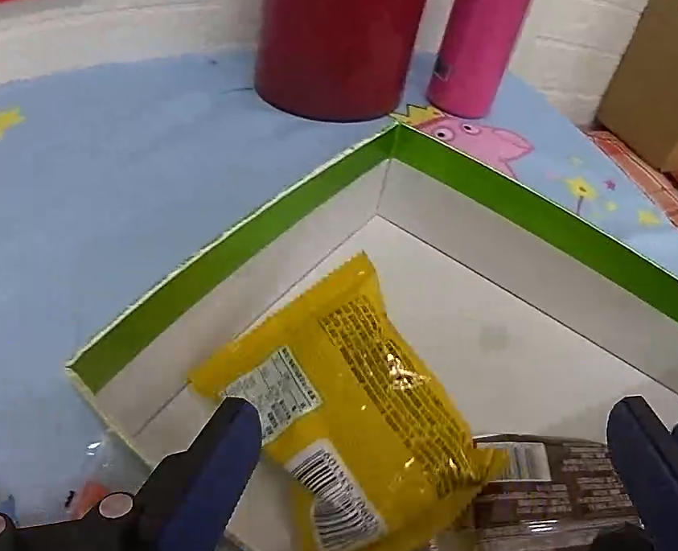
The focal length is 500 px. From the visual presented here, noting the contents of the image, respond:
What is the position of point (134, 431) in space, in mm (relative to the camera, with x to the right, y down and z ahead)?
(-90, 66, 195)

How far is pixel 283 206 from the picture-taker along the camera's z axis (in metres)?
0.213

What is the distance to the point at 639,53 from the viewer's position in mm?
562

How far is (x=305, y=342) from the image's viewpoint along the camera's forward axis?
0.188m

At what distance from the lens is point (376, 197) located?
0.296m

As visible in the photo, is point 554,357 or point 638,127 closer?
point 554,357

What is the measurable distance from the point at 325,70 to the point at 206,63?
142 mm

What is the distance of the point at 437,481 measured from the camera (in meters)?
0.166

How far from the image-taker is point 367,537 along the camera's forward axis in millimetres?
159

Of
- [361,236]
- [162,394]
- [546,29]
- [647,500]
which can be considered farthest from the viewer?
[546,29]

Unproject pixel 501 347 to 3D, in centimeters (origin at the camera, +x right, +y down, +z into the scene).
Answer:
(8.7, 3.9, 25.5)

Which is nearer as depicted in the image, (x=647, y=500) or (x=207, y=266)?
(x=647, y=500)

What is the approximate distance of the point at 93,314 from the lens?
0.238 m

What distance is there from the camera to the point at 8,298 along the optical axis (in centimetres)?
23.5

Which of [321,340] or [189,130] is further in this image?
[189,130]

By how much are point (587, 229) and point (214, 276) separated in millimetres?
179

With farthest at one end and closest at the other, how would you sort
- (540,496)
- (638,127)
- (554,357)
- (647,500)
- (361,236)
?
(638,127)
(361,236)
(554,357)
(540,496)
(647,500)

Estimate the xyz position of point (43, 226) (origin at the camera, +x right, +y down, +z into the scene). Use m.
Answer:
(-0.190, -0.029, 0.273)

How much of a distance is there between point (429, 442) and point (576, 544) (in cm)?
7.2

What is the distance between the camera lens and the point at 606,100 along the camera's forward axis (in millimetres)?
642

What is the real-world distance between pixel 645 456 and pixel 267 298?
19.1 centimetres

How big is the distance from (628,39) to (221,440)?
74.5 centimetres

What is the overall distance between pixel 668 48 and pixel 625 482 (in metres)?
0.674
